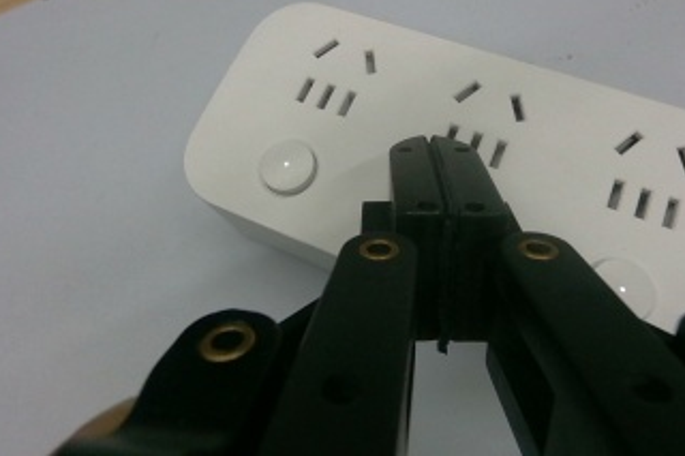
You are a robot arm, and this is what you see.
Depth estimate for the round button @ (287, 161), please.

Approx. 0.124 m

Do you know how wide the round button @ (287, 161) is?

Approx. 0.015 m

